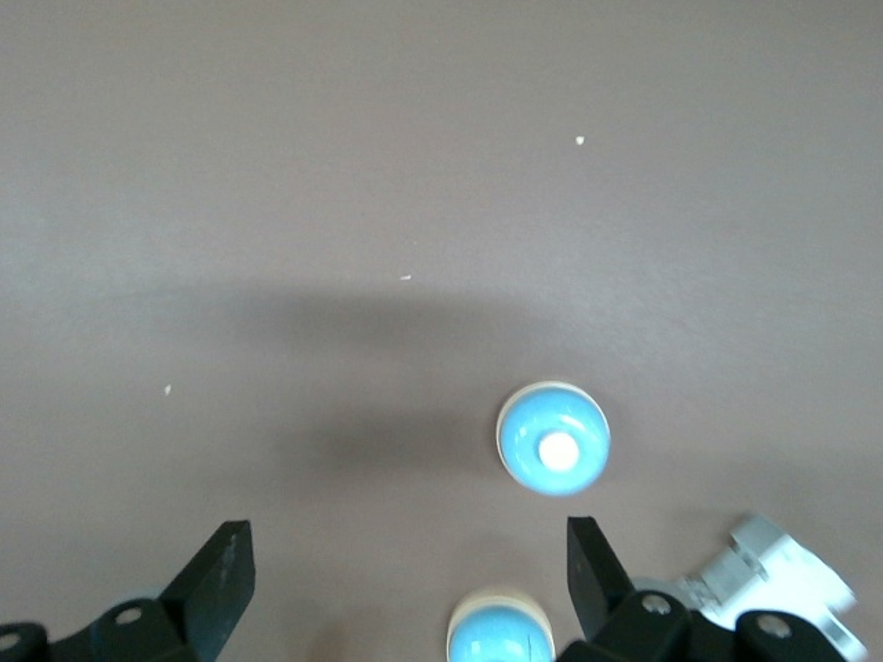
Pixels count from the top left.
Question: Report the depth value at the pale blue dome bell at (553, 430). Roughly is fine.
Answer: Roughly 28 cm from the viewpoint.

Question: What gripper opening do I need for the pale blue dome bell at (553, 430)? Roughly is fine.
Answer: Best guess: 6 cm.

